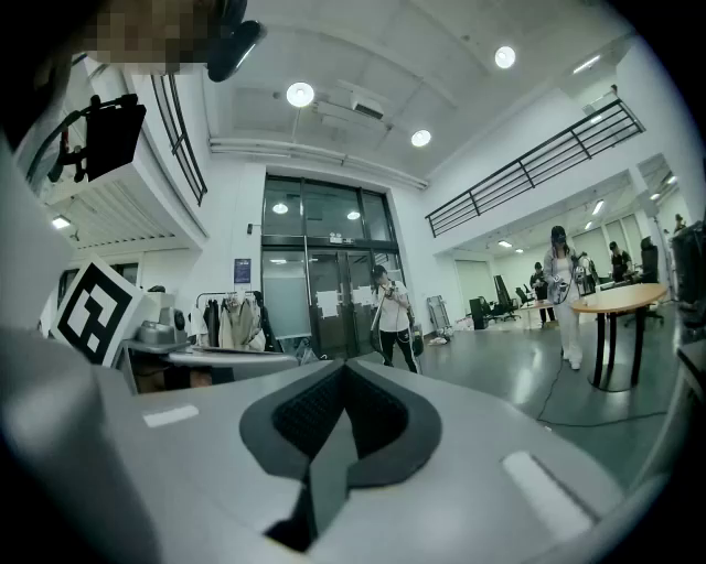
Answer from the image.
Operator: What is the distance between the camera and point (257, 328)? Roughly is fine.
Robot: Point (257, 328) sits about 2.3 m away.
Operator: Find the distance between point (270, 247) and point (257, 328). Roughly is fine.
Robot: Approximately 1.7 m.
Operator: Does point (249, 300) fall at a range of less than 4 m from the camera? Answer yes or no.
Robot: Yes.
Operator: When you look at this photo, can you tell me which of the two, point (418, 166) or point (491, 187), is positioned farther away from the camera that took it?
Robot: Point (418, 166) is the more distant one.
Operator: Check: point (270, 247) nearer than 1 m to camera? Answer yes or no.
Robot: No.
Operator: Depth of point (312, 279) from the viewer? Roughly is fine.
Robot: Maybe 3.4 m.
